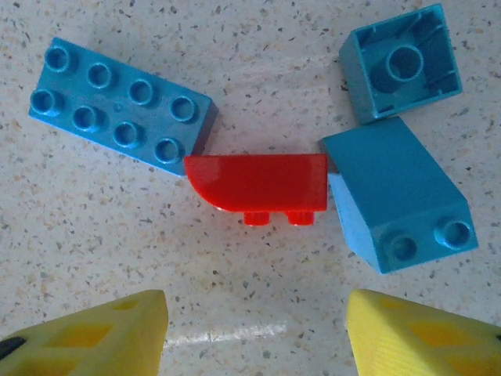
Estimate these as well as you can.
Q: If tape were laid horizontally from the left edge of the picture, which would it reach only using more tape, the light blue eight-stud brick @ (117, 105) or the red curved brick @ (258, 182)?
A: the red curved brick
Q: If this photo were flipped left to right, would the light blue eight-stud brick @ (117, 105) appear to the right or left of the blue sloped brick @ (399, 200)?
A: right
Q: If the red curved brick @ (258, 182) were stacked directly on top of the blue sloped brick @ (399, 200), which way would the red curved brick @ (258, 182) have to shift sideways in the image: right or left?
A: right
